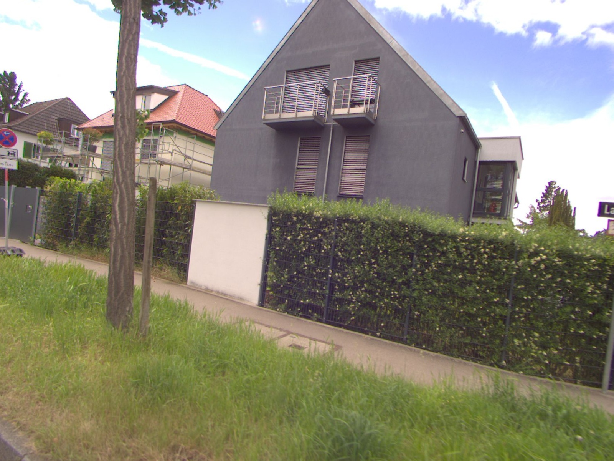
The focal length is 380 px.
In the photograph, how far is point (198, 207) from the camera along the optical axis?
7770 mm

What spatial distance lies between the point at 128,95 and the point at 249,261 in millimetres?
3923

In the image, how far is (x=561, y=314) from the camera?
5160mm

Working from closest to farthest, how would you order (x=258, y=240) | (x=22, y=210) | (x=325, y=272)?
(x=325, y=272), (x=258, y=240), (x=22, y=210)

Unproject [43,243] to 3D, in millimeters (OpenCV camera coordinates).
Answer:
(-7855, 378, 11293)

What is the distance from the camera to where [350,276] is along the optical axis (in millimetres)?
6026

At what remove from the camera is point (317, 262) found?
647 centimetres

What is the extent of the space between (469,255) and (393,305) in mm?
1292

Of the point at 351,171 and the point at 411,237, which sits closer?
the point at 411,237

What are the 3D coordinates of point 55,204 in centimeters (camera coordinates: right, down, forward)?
(-732, -72, 1104)

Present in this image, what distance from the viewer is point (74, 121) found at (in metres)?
35.4

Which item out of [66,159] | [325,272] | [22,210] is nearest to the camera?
[325,272]

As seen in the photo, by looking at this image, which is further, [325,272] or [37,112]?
[37,112]

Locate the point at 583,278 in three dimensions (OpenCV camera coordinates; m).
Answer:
(3.74, 0.62, 5.11)

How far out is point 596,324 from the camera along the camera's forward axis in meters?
5.34

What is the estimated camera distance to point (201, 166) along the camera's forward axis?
1025 inches

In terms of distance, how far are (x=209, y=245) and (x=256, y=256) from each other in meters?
1.22

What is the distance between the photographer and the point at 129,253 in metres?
3.64

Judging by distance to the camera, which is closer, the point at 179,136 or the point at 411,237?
the point at 411,237

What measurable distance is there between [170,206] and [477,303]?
6.56m

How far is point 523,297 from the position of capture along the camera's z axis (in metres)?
5.17

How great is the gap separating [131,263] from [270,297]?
12.5ft

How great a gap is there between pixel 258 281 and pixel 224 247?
1074mm
